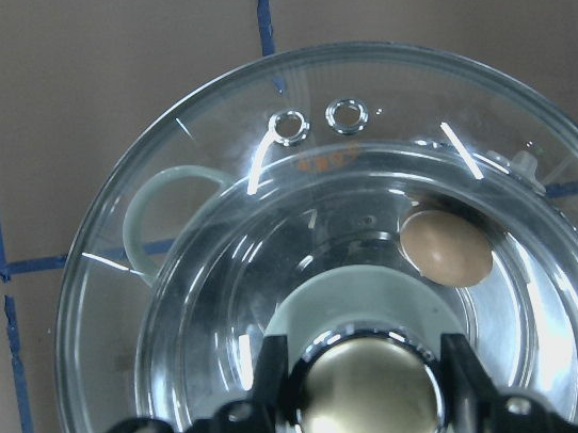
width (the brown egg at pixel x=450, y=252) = 4.9 centimetres
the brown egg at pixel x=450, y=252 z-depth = 24.7 centimetres
